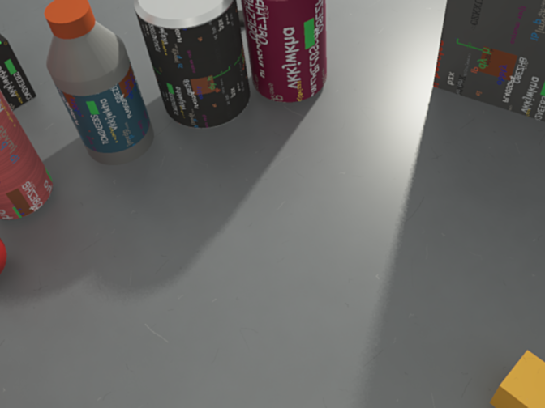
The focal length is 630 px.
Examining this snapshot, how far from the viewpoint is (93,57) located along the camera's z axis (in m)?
0.43

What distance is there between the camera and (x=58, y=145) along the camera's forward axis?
52.7 cm

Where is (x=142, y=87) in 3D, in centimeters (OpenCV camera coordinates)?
(-11.6, -10.3, 56.1)

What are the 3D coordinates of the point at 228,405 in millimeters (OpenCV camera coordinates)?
(-27, 123, 385)

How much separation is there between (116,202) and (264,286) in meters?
0.14

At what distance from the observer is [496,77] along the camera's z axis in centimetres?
49.1

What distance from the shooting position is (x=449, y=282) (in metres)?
0.42

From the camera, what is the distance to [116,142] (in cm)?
48.9

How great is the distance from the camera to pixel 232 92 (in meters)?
0.50

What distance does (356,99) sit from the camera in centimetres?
53.2

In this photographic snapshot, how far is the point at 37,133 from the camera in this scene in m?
0.54

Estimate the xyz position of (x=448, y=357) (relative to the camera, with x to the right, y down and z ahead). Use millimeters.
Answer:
(110, 97, 391)

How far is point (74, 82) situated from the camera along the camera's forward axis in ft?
1.44

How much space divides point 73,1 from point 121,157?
12.6 cm

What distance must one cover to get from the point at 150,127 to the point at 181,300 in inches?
6.21
